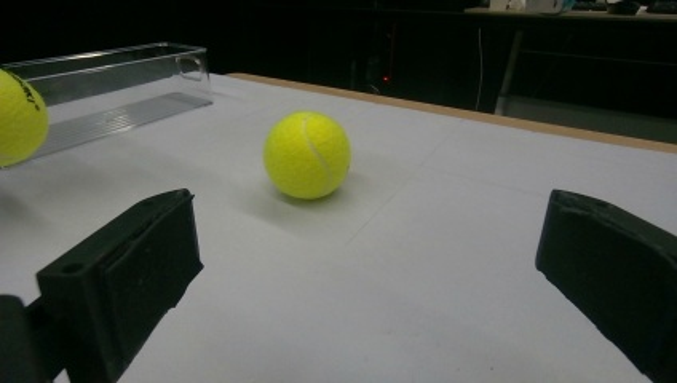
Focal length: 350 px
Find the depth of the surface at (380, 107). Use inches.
18.6 in
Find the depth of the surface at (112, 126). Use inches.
15.1 in
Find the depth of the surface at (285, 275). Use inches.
8.1 in
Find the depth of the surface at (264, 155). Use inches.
10.0 in
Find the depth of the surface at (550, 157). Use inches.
13.6 in
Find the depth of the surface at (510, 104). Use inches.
61.3 in
